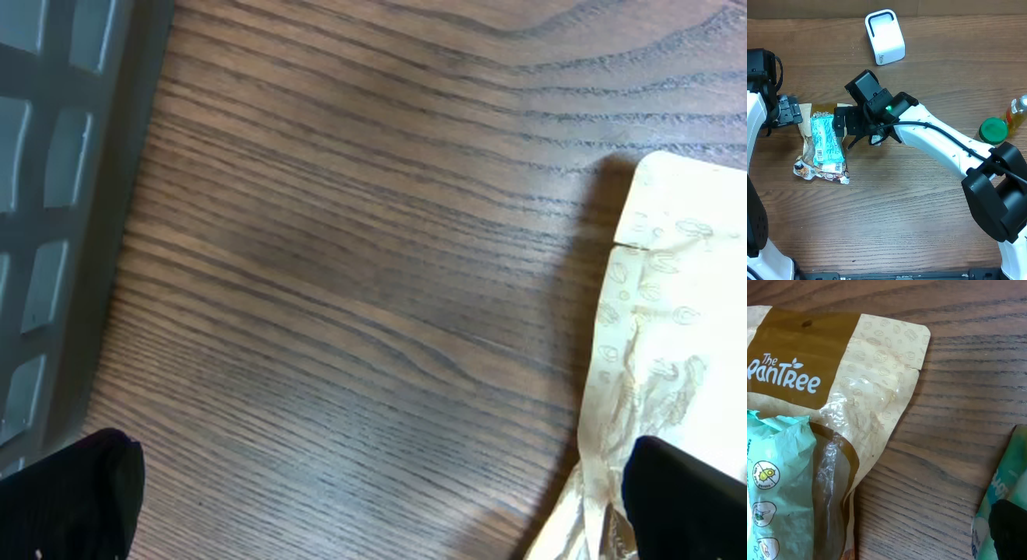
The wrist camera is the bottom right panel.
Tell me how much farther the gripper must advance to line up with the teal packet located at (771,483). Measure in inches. Approx. 0.6 inches.
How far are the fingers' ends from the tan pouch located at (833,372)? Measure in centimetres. About 7.9 centimetres.
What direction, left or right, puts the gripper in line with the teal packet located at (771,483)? My answer: left.
